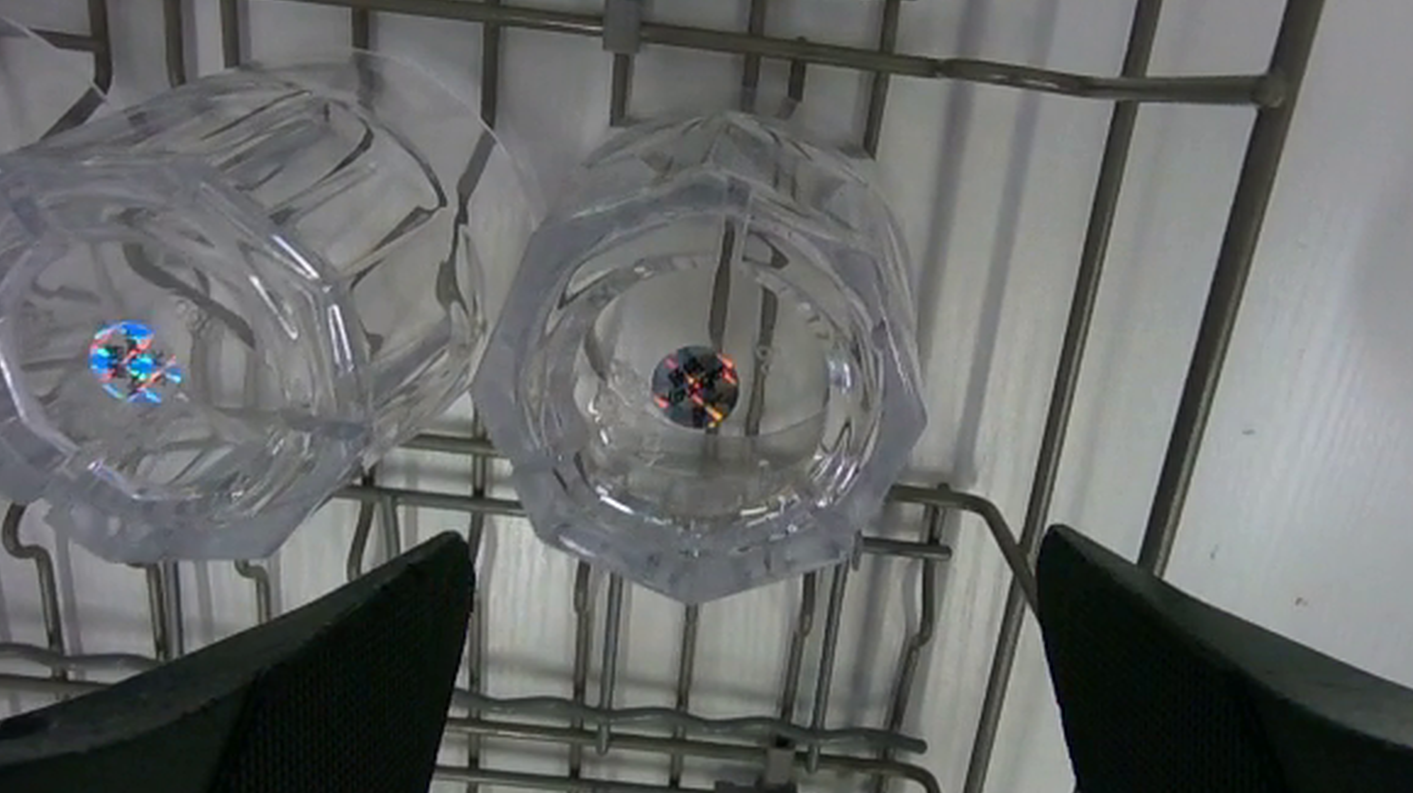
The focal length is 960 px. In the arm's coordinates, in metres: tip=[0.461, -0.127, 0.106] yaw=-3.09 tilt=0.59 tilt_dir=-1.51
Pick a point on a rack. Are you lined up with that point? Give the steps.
Rack: pixel (808, 769)
Going straight down, the gripper lands at: (745, 546)
Offset right in the picture ≈ 0.016 m
Offset up in the picture ≈ -0.107 m
Picture right, in the arm's axes = (cos(yaw), sin(yaw)) = (cos(-3.09), sin(-3.09)) = (-0.999, -0.052)
Picture up, in the arm's axes = (-sin(yaw), cos(yaw)) = (0.052, -0.999)
Move = offset right × picture right + offset up × picture up = 0.016 × (-0.999, -0.052) + (-0.107) × (0.052, -0.999) = (-0.022, 0.106) m
New position = tip + move = (0.461, -0.127) + (-0.022, 0.106) = (0.439, -0.021) m
Distance to move = √((-0.022)² + 0.106²) = 0.108 m
Lined up (within 0.02 m)? 0.108 ≥ 0.02, so no
